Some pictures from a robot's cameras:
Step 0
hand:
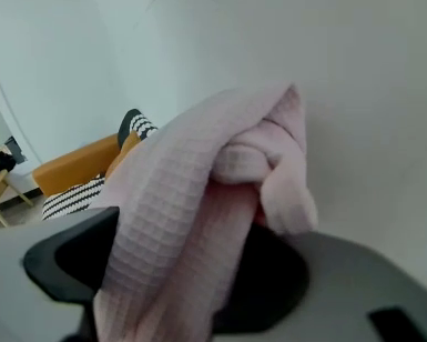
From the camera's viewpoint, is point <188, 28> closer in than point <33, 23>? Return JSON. {"answer": true}
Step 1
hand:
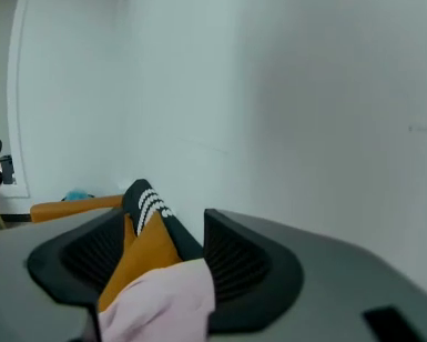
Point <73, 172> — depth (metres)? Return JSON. {"answer_m": 1.170}
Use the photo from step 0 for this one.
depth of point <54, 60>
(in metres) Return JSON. {"answer_m": 0.688}
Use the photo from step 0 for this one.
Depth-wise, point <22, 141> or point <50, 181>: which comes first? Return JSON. {"answer": "point <50, 181>"}
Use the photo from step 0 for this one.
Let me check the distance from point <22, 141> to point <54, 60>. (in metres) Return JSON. {"answer_m": 0.780}
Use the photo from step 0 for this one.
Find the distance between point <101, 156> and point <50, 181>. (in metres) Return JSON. {"answer_m": 0.328}
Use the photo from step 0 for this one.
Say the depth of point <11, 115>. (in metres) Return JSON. {"answer_m": 0.661}
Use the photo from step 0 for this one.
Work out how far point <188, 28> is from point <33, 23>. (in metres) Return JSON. {"answer_m": 1.494}
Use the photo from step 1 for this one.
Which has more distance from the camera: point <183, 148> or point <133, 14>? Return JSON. {"answer": "point <133, 14>"}
